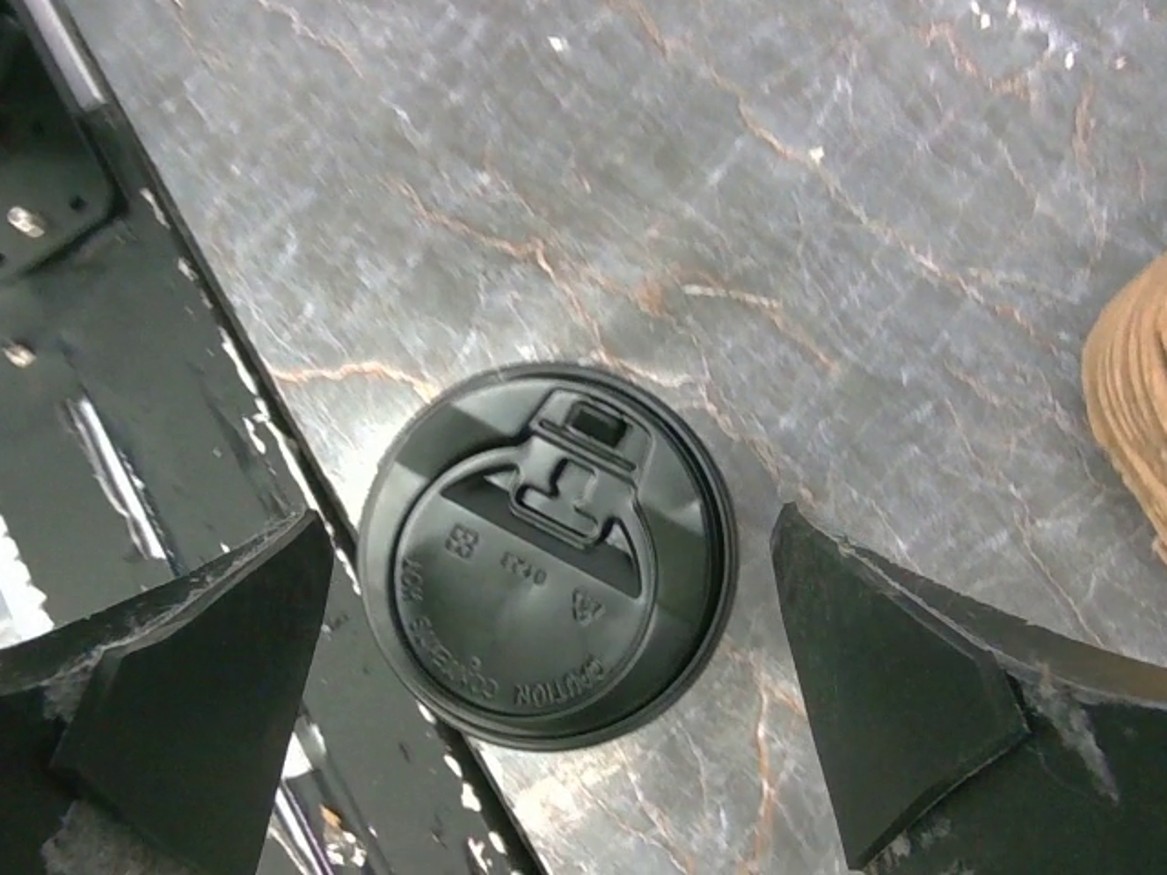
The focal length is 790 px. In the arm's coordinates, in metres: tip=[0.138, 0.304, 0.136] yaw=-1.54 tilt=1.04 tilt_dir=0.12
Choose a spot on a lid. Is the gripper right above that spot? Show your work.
Lid: at (547, 564)
Spot straight below the gripper: (568, 533)
Error right in the image ~ -0.004 m
Error up in the image ~ -0.007 m
Image right, in the arm's axes = (cos(yaw), sin(yaw)) = (cos(-1.54), sin(-1.54)) = (0.031, -1.000)
Image up, in the arm's axes = (-sin(yaw), cos(yaw)) = (1.000, 0.031)
Move = error right * image right + error up * image up = -0.004 * (0.031, -1.000) + (-0.007) * (1.000, 0.031) = (-0.007, 0.004) m
Goal = tip + move = (0.138, 0.304) + (-0.007, 0.004) = (0.131, 0.308) m
Distance to move = sqrt((-0.007)**2 + 0.004**2) = 0.008 m
Lined up (within 0.02 m)? 0.008 < 0.02, so yes
